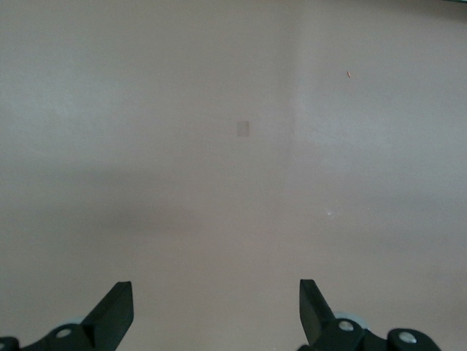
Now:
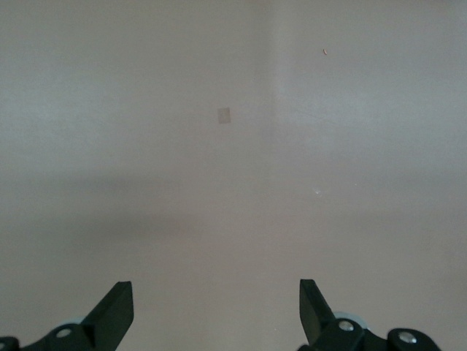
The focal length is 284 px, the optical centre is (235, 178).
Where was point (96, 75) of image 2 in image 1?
[119, 78]
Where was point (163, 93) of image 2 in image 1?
[184, 101]
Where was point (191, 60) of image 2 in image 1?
[215, 71]
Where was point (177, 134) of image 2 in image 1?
[194, 143]
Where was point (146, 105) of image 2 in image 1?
[166, 112]
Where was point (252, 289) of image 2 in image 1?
[255, 306]
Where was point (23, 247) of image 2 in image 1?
[28, 243]
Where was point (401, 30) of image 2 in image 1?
[426, 59]
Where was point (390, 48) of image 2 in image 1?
[413, 76]
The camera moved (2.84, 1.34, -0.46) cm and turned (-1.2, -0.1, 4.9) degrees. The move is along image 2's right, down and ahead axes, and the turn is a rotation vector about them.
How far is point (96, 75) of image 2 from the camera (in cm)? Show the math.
In image 1: (119, 78)
Lens distortion: small
With the camera's turn undone = (119, 78) rotated by (1.2, 0.1, -4.9) degrees = (110, 82)
Disparity in x = 110 - 96 = 14 px
Pixels from centre = 110 - 235 = -125 px
Depth = (focal length × move right - pixels from centre × move ahead) / disparity = (284 × 2.84 - (-125) × (-0.46)) / 14 = (806.56 - 57.5) / 14 = 749.06 / 14 = 53.5 cm
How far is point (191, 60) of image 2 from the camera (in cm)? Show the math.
In image 1: (215, 71)
Lens distortion: small
With the camera's turn undone = (215, 71) rotated by (1.2, 0.1, -4.9) degrees = (206, 66)
Disparity in x = 206 - 191 = 15 px
Pixels from centre = 206 - 235 = -29 px
Depth = (focal length × move right - pixels from centre × move ahead) / disparity = (284 × 2.84 - (-29) × (-0.46)) / 15 = (806.56 - 13.34) / 15 = 793.22 / 15 = 52.9 cm
